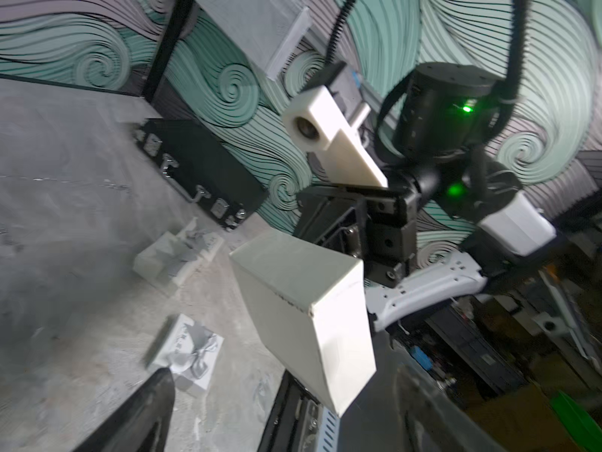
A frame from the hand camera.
How far off is the box at (x=303, y=312) from the lid at (x=190, y=351)? Round it. Don't use digits.
Answer: twenty-nine centimetres
For this photo, is point (x=73, y=96) or the box at (x=303, y=312) closer to the camera?
Answer: the box at (x=303, y=312)
What depth would a depth sensor at the camera report for the lid at (x=190, y=351)? Round it. Don't use digits.
Answer: thirty-two centimetres
Which object, point (x=13, y=140) or point (x=43, y=101), has more distance to the camera?
Answer: point (x=43, y=101)
camera to point (x=311, y=338) longer than camera to point (x=470, y=96)? (Y/N)
Answer: N
